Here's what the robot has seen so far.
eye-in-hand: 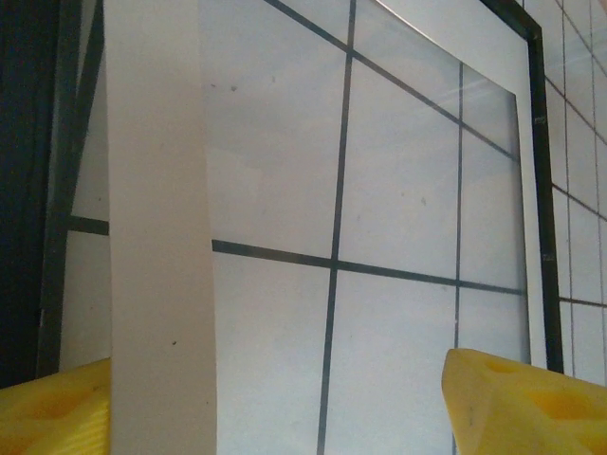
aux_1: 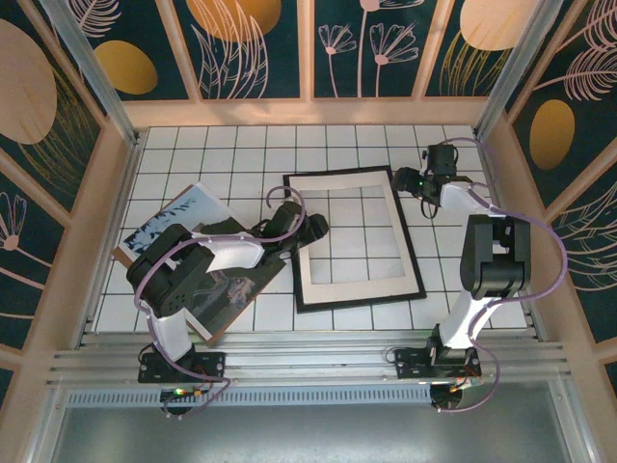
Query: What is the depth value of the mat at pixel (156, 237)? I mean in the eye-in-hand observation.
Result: 8 cm.
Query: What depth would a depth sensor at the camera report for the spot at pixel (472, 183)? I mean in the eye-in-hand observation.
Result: 24 cm.
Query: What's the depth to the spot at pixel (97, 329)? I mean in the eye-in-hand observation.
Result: 10 cm.
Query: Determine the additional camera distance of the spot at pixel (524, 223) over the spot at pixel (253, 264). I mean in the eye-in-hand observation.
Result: 15 cm.
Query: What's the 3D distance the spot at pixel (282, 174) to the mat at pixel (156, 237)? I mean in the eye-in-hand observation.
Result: 8 cm.
